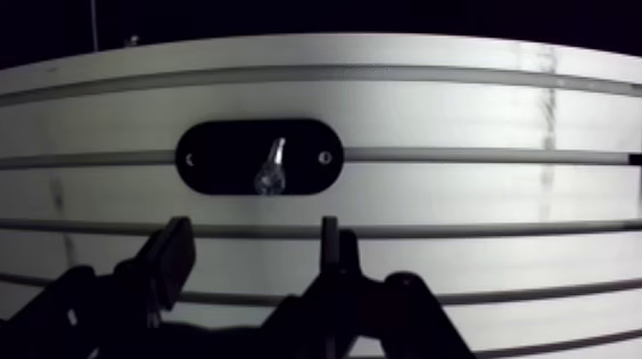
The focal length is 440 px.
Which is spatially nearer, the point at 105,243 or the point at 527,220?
the point at 527,220

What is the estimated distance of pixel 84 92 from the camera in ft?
0.887

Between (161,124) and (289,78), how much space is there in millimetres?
88

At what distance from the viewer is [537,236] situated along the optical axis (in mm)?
271

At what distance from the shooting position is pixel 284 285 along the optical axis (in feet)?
0.939

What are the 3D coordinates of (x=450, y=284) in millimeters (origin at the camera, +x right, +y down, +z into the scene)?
(87, 71, 280)

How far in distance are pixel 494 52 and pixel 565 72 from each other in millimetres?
52

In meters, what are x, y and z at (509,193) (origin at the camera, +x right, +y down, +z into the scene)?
(0.122, 0.008, 0.265)

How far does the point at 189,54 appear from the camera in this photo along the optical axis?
0.258m

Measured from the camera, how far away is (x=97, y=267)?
0.292 meters

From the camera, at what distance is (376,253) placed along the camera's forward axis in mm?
278

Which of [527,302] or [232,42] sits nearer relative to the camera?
[232,42]

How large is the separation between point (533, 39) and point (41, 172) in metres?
0.358

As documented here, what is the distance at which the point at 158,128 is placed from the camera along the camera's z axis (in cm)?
26.8

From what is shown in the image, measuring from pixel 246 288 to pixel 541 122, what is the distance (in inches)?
8.85

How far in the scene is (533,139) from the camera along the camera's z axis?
256 mm

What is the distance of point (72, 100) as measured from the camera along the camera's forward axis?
268mm

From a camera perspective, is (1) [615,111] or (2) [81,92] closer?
(1) [615,111]

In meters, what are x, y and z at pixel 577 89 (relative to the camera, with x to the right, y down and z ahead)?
(0.171, -0.061, 0.252)

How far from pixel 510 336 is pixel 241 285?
199mm

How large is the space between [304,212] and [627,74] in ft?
0.802
